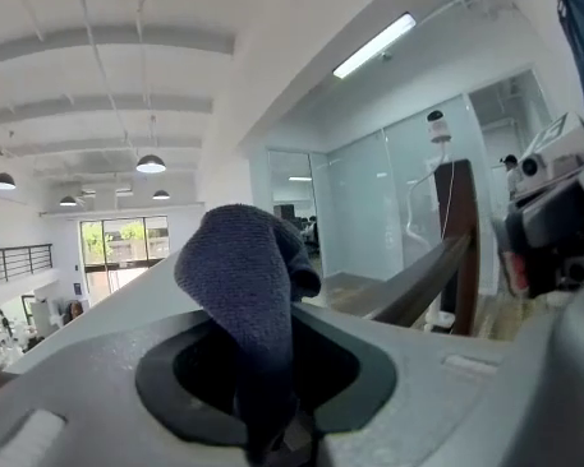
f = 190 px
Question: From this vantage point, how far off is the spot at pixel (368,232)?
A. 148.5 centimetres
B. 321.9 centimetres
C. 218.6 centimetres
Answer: B.

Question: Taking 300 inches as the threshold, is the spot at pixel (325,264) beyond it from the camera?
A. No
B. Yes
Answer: A.

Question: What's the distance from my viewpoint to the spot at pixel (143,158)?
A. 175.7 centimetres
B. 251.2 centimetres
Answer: B.

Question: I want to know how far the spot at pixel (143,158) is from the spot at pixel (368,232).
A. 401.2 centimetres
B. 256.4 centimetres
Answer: A.

